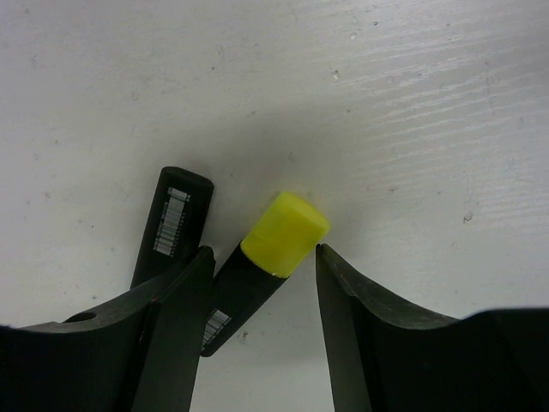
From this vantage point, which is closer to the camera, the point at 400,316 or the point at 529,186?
the point at 400,316

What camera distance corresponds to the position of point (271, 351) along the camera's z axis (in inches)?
7.37

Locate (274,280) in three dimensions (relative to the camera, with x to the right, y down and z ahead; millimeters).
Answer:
(-1, 32, 151)

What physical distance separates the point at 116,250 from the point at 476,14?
0.602ft

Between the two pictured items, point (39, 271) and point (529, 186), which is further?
point (39, 271)

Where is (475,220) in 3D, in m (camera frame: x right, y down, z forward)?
(0.084, 0.005, 0.141)

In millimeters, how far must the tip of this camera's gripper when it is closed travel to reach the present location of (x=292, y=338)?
62

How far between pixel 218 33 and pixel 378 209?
9.5cm

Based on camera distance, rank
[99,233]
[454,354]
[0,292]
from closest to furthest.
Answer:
[454,354], [99,233], [0,292]

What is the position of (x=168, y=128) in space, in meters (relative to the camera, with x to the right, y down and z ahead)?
(-0.046, -0.034, 0.143)

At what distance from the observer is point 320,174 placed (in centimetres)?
14.3

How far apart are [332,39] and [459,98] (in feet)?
0.169

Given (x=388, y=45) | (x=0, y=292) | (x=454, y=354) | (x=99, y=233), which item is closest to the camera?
(x=454, y=354)

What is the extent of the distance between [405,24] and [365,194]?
0.211 feet

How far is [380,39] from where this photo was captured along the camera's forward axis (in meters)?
0.119

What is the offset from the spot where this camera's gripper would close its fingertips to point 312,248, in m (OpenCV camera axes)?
(0.022, -0.001, 0.008)

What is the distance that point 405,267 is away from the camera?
155mm

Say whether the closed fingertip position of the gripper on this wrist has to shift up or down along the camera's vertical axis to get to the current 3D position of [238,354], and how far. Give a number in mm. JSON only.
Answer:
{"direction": "down", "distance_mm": 63}

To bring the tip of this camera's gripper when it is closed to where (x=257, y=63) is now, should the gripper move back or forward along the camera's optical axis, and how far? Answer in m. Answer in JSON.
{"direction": "back", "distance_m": 0.021}

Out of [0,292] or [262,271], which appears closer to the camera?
[262,271]

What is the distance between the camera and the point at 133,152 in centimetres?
15.0

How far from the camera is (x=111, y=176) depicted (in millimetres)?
156

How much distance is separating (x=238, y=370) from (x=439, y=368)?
0.176 metres

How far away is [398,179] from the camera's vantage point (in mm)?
139

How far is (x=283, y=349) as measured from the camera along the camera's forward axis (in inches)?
7.31

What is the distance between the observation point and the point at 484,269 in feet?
0.492

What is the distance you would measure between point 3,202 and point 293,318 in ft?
0.527
